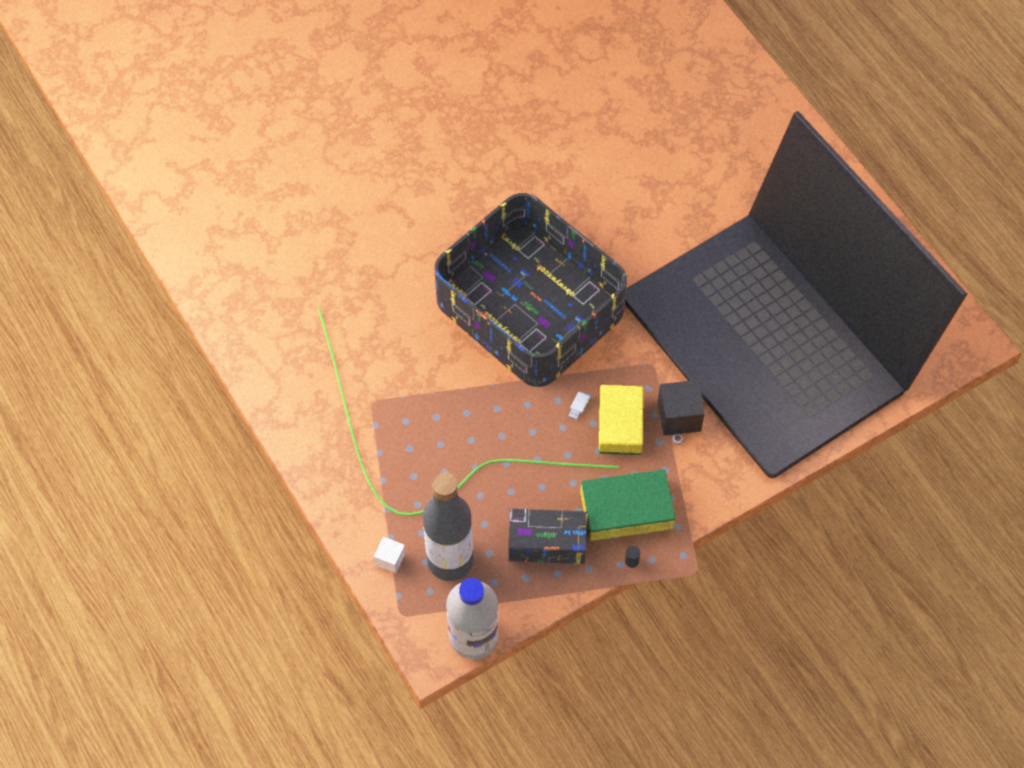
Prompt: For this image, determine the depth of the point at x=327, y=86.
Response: roughly 2.88 m

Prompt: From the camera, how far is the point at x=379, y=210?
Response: roughly 2.78 m

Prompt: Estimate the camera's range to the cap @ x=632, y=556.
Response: roughly 2.49 m

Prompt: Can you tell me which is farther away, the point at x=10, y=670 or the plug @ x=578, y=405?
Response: the point at x=10, y=670

